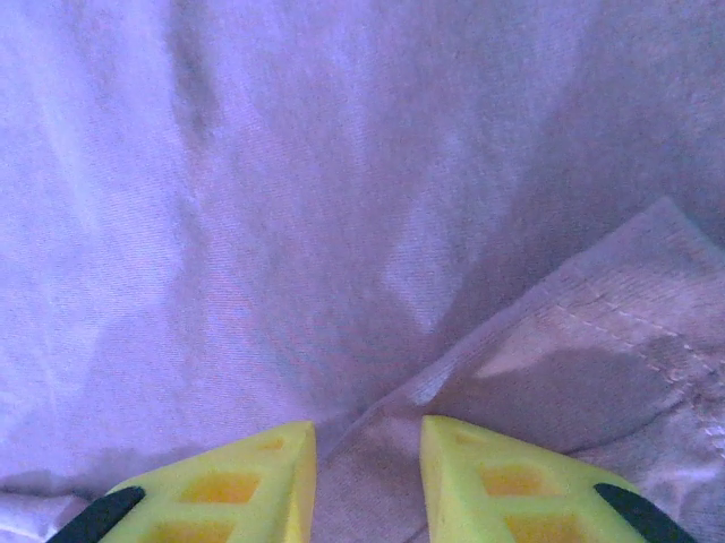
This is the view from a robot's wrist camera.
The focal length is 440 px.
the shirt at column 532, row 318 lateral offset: right: 3.0 cm
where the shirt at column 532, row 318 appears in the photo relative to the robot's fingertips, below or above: above
